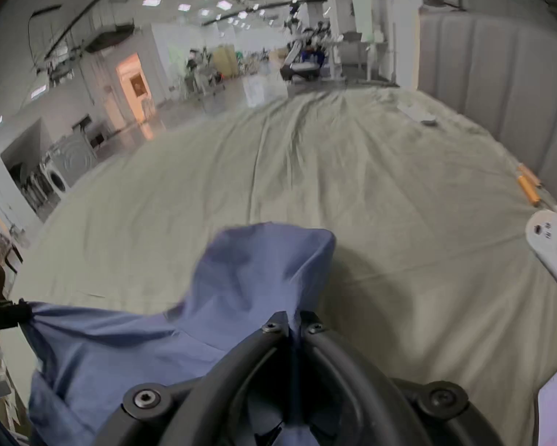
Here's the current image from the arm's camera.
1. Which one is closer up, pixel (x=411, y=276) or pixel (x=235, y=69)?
Pixel (x=411, y=276)
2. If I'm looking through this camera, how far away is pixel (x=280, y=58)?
About 516.7 cm
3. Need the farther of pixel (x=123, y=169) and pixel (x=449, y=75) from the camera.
Pixel (x=123, y=169)
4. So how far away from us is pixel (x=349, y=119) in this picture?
About 45.6 cm
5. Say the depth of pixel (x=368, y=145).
About 35.8 cm
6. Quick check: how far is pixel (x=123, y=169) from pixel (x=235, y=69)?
About 682.7 cm
